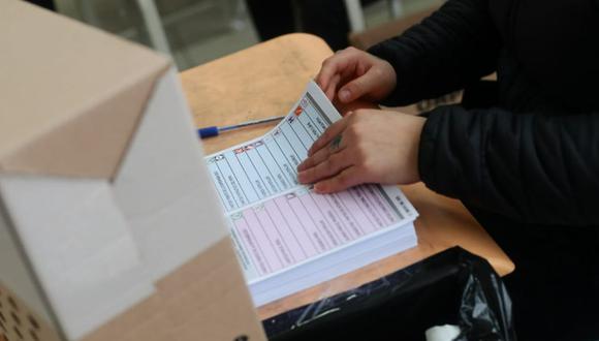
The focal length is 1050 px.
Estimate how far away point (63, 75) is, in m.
0.887
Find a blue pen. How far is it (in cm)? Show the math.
Location: (234, 126)
Endpoints: (197, 133), (284, 117)
Span in the image = √((284 − 197)² + (133 − 117)²) = 88 px
True span ≈ 11.5 cm
Distance from the camera = focal length × true span ÷ span in the image = 1050 × 11.5 ÷ 88 = 137.2 cm
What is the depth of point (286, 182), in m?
1.238
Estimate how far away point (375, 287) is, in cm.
111.1
